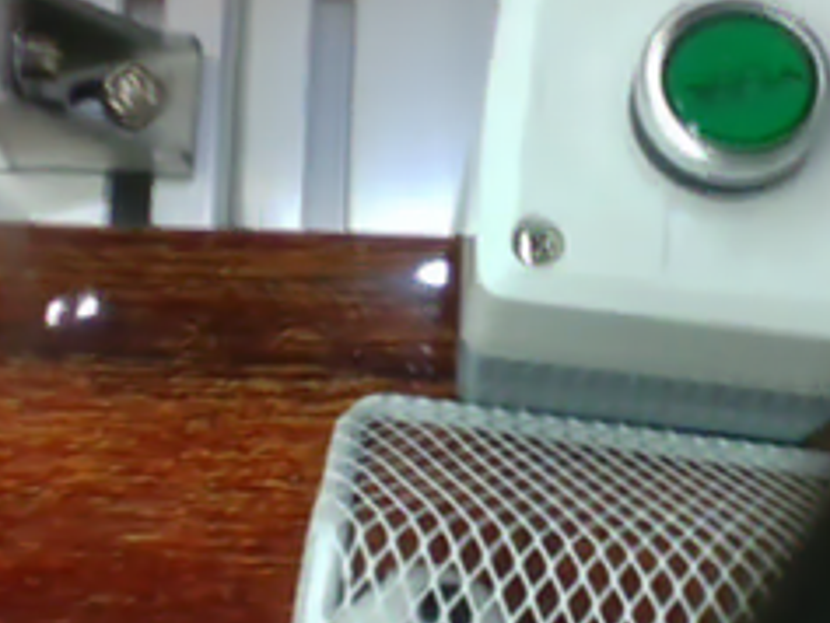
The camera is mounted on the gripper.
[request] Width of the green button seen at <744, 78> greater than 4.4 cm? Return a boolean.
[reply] false
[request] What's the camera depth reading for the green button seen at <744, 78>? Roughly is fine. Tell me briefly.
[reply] Roughly 24 cm from the viewpoint.
